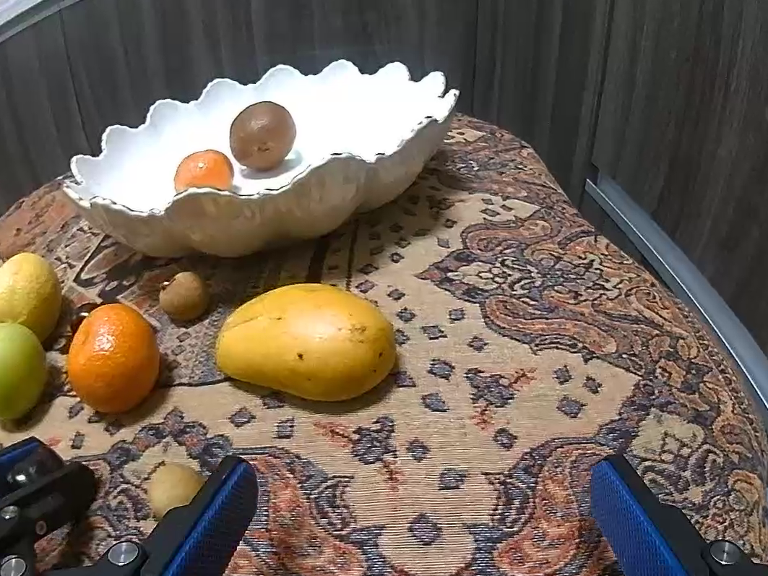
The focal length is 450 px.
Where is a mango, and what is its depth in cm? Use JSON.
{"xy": [305, 340], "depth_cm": 15.3}
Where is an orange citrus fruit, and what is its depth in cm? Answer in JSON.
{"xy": [113, 359], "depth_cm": 14.5}
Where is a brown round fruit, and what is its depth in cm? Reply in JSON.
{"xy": [261, 134], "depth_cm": 29.1}
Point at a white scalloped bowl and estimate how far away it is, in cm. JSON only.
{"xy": [365, 131], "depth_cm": 34.4}
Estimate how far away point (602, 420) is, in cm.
16.2
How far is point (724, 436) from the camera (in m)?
0.153
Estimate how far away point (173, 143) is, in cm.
32.7
